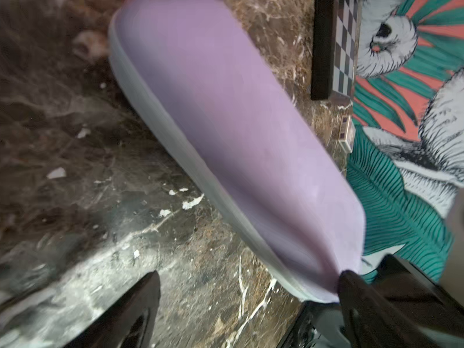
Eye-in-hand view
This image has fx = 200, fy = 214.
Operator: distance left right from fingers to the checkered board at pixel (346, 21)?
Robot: right by 17.4 cm
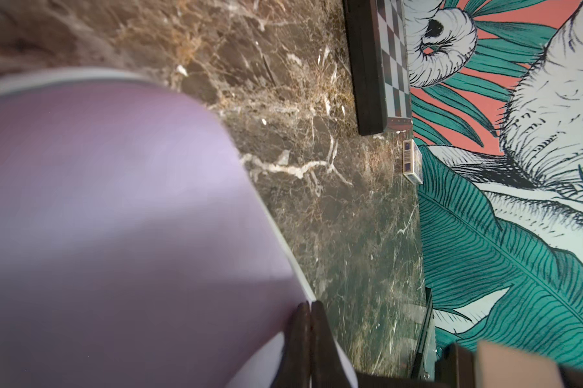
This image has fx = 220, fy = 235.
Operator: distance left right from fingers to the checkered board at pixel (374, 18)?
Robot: right by 6.9 cm
